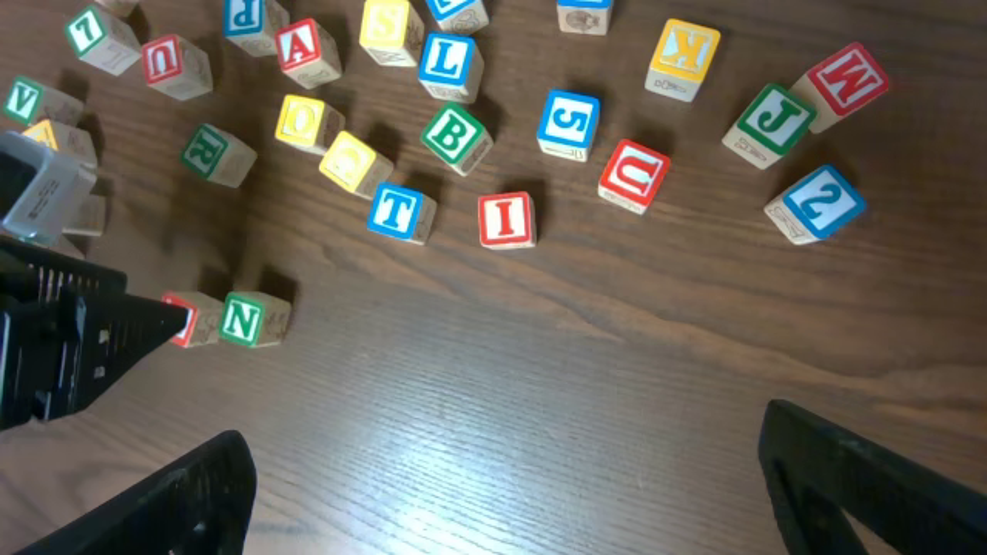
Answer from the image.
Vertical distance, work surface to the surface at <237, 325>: 30 mm
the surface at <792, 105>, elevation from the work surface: 31 mm
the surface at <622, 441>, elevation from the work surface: 0 mm
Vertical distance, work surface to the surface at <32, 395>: 127 mm
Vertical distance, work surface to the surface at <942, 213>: 0 mm
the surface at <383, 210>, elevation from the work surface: 31 mm
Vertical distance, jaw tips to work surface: 221 mm
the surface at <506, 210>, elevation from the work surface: 31 mm
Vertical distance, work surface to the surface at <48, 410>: 120 mm
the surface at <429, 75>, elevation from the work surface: 31 mm
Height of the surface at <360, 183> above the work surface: 30 mm
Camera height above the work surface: 315 mm
